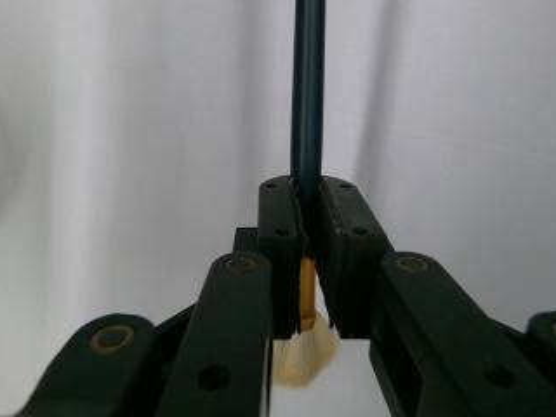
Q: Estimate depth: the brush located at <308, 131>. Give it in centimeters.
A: 8.8 centimeters
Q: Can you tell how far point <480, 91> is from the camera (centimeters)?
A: 14.4 centimeters
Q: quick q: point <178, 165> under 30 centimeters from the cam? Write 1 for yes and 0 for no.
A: 1
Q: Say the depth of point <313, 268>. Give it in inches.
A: 3.7 inches
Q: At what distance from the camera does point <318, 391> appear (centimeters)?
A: 17.6 centimeters
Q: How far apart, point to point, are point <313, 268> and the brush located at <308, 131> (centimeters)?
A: 3.4 centimeters
